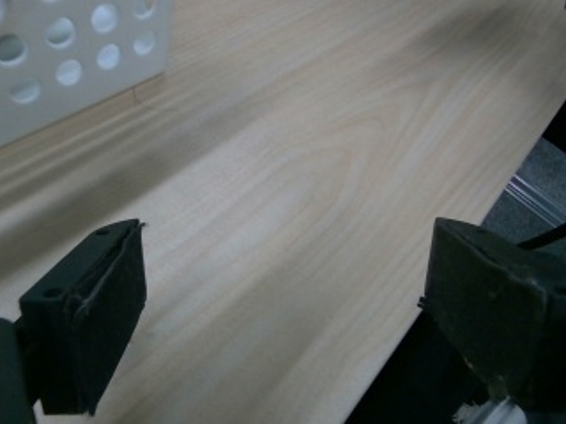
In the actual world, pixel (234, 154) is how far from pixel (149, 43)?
2.0 in

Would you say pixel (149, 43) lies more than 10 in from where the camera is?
no

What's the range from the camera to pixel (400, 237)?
6.1 in

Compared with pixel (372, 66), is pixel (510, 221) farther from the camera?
yes

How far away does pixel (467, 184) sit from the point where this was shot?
7.1 in

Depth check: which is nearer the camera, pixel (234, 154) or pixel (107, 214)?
pixel (107, 214)

